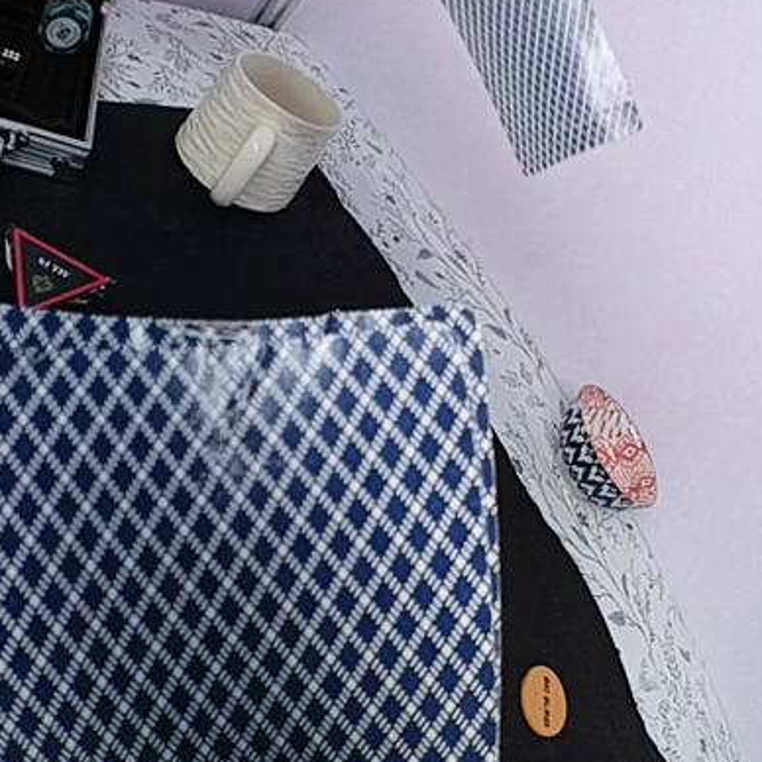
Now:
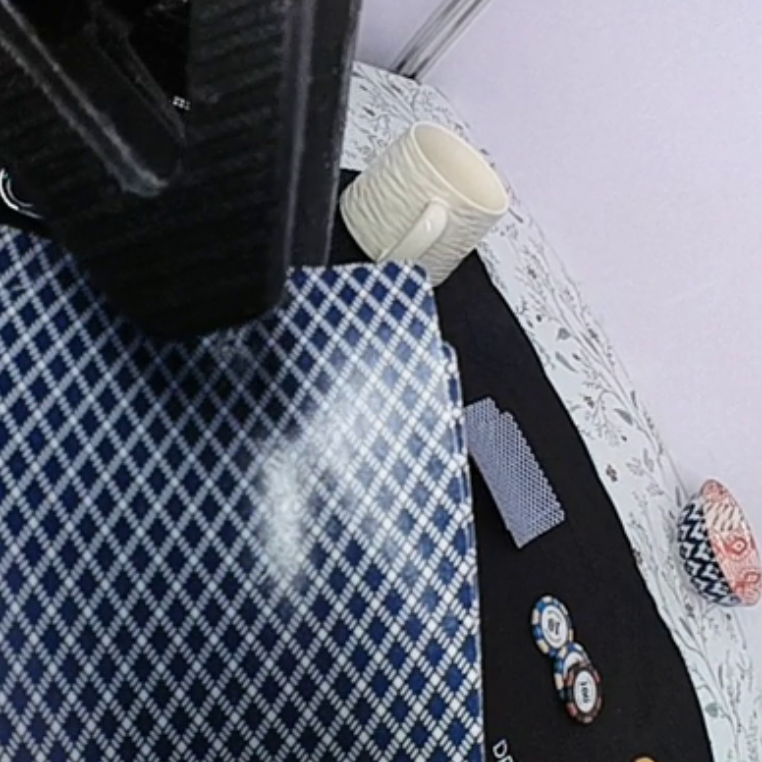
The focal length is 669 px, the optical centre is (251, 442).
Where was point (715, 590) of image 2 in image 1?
[604, 493]
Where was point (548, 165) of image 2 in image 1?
[407, 97]
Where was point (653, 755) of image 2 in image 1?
[549, 663]
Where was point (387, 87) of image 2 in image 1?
[239, 35]
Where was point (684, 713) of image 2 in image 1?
[583, 622]
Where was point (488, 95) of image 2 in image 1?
[344, 36]
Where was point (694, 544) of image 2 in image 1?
[575, 448]
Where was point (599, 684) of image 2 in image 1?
hidden
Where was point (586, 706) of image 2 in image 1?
hidden
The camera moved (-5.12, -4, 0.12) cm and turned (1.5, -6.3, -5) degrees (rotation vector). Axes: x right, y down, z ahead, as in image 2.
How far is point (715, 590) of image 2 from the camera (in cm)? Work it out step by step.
Same point in image 1: (604, 493)
Lens distortion: too large to triangulate
Depth by eye ≈ 44.3 cm
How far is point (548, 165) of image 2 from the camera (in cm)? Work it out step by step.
Same point in image 1: (407, 97)
Lens distortion: too large to triangulate
Depth by eye ≈ 64.1 cm
